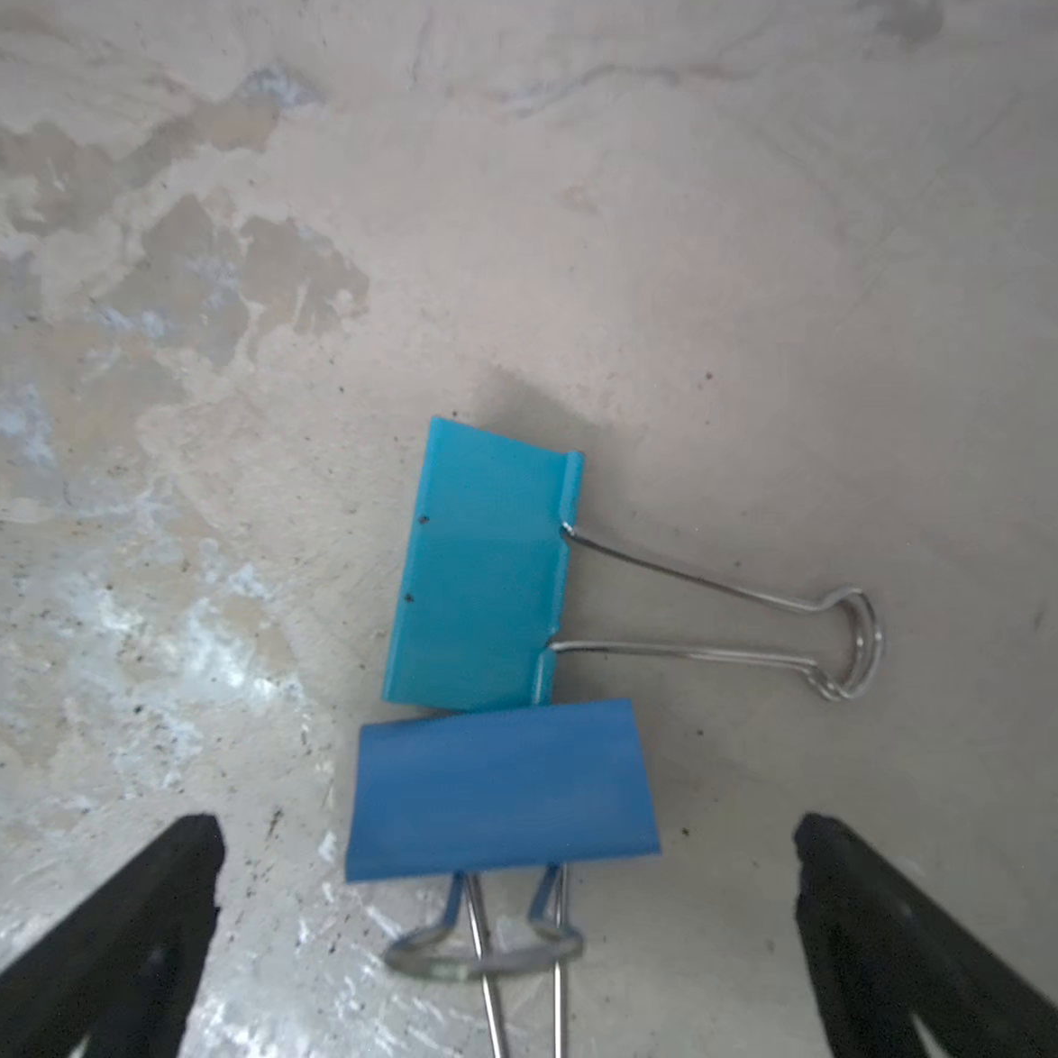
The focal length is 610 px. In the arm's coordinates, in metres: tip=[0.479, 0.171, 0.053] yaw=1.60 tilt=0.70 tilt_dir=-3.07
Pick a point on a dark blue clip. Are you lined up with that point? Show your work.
Dark blue clip: at (497, 788)
Where the gripper would land if lowered straight down: (511, 848)
Error right in the image ≈ -0.003 m
Error up in the image ≈ 0.008 m
Image right, in the arm's axes = (cos(yaw), sin(yaw)) = (cos(1.60), sin(1.60)) = (-0.029, 1.000)
Image up, in the arm's axes = (-sin(yaw), cos(yaw)) = (-1.000, -0.029)
Move = error right × image right + error up × image up = -0.003 × (-0.029, 1.000) + 0.008 × (-1.000, -0.029) = (-0.008, -0.003) m
Goal = tip + move = (0.479, 0.171) + (-0.008, -0.003) = (0.471, 0.168) m
Distance to move = √((-0.008)² + (-0.003)²) = 0.009 m
Lined up (within 0.02 m)? 0.009 < 0.02, so yes
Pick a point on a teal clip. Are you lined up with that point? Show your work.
Teal clip: at (473, 568)
Where the gripper would land if lowered straight down: (511, 848)
Error right in the image ≈ -0.008 m
Error up in the image ≈ 0.044 m
Image right, in the arm's axes = (cos(yaw), sin(yaw)) = (cos(1.60), sin(1.60)) = (-0.029, 1.000)
Image up, in the arm's axes = (-sin(yaw), cos(yaw)) = (-1.000, -0.029)
Move = error right × image right + error up × image up = -0.008 × (-0.029, 1.000) + 0.044 × (-1.000, -0.029) = (-0.044, -0.009) m
Goal = tip + move = (0.479, 0.171) + (-0.044, -0.009) = (0.435, 0.162) m
Distance to move = √((-0.044)² + (-0.009)²) = 0.045 m
Lined up (within 0.02 m)? 0.045 ≥ 0.02, so no
